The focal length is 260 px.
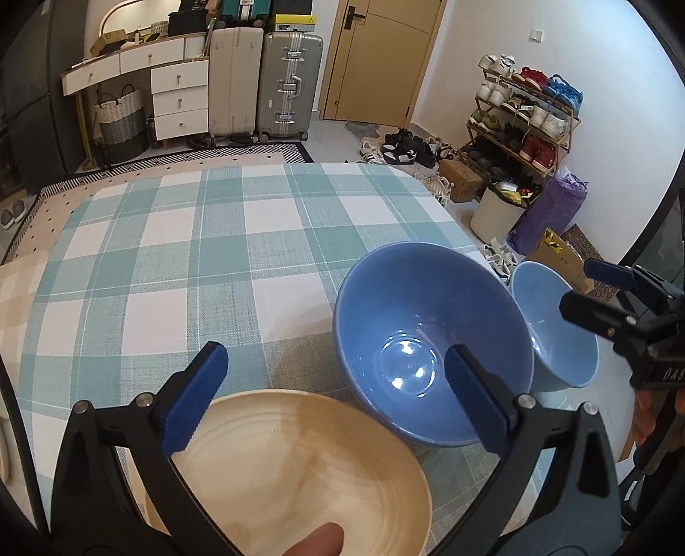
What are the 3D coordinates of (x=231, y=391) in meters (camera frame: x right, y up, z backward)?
(-0.095, -0.115, -0.206)

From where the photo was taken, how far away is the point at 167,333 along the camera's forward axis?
0.224 m

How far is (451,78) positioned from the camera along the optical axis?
5.908ft

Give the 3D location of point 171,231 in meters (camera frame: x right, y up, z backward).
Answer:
(-0.233, 0.051, -0.315)

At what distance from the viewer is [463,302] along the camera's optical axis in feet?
0.808

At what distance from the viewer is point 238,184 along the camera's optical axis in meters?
0.413

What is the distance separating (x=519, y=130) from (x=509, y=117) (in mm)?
147

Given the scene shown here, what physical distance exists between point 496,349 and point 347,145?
188.1 centimetres

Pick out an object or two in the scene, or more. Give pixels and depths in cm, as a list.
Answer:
- checked tablecloth [214,257]: 30.3 cm
- dark blue bowl [433,338]: 25.9 cm
- cream plate [300,471]: 16.2 cm

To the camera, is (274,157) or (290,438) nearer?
(290,438)

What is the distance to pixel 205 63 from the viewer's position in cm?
104.6

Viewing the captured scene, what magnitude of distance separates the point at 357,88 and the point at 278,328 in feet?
8.061

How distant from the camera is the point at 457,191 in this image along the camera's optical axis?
4.928 ft

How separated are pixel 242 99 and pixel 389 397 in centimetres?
176.4

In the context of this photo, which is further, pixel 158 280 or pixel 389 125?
pixel 389 125

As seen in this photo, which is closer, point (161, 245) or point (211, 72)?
point (161, 245)

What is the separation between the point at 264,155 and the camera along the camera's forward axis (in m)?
1.406

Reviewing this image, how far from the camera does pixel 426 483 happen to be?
14.0cm
